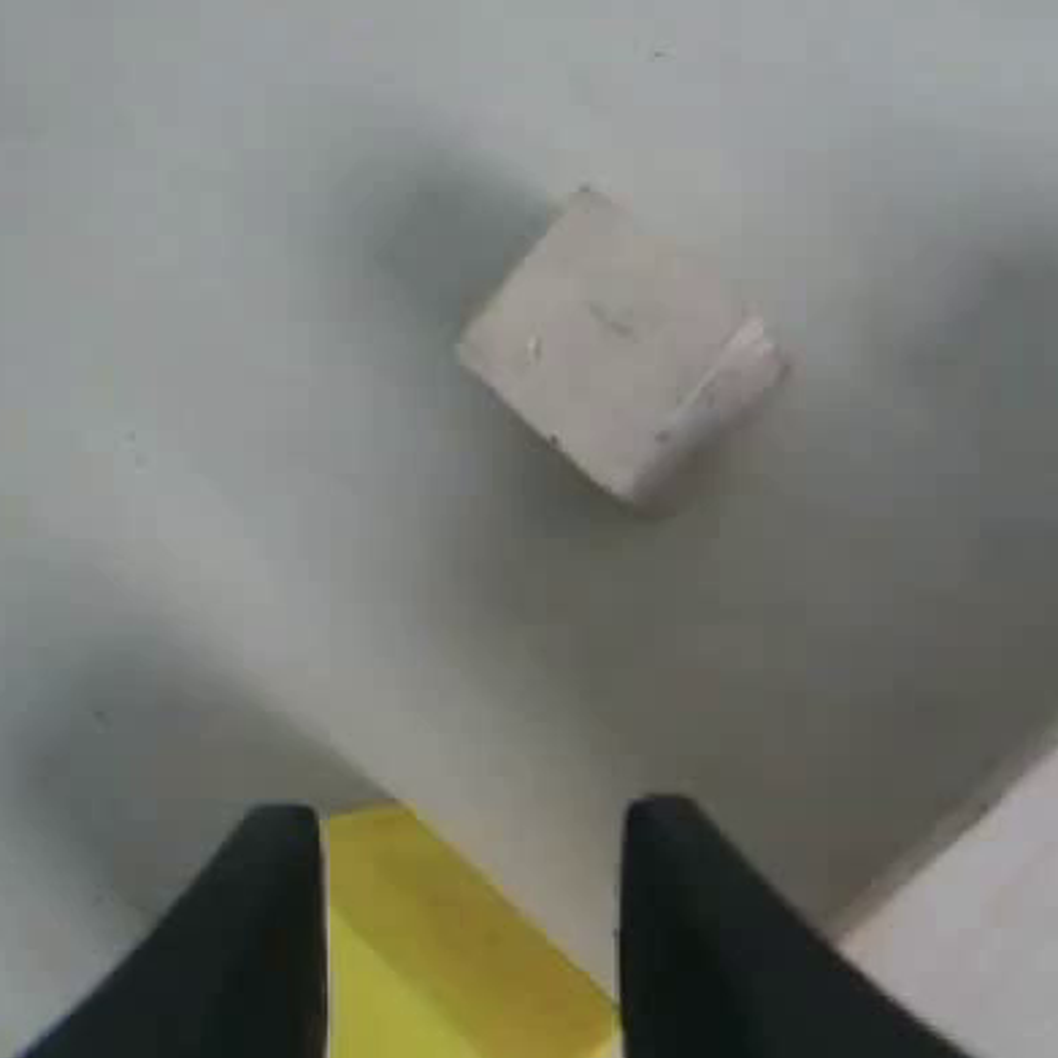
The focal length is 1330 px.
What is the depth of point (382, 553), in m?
0.286
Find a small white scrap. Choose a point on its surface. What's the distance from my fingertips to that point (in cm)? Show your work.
Where the fingertips would meet: at (473, 904), depth ≈ 12.0 cm
Small white scrap: at (612, 339), depth ≈ 23.2 cm
Ahead = object depth - fingertip depth = 23.2 - 12.0 = 11.2 cm
Right of the fingertips ≈ 2.6 cm
Down from the fingertips ≈ -6.7 cm
Straight-line distance = √(ahead² + right² + down²) = √(11.2² + 2.6² + (-6.7)²) = 13.3 cm
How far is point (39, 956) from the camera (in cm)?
30.2
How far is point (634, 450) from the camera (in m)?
0.230
